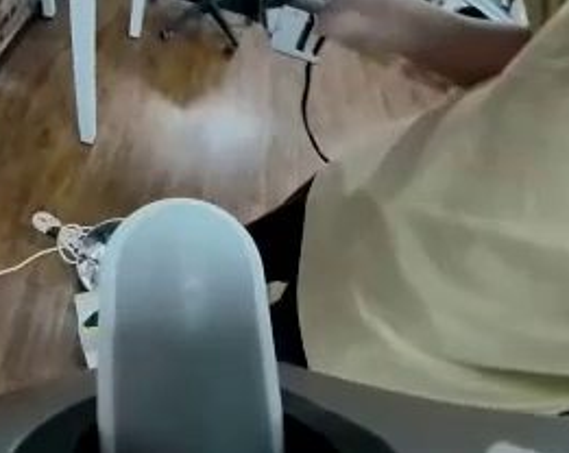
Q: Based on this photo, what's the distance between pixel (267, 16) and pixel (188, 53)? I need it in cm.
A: roughly 154.6cm
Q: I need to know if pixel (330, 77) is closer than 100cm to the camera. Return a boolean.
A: false
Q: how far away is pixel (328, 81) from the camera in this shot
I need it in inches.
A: About 78.2in from the camera.
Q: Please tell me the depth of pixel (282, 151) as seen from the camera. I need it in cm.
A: I'd estimate 161.1cm.
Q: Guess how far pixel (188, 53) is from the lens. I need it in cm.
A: Roughly 157.3cm from the viewpoint.
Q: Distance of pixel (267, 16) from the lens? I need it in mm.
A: It's 294mm away.
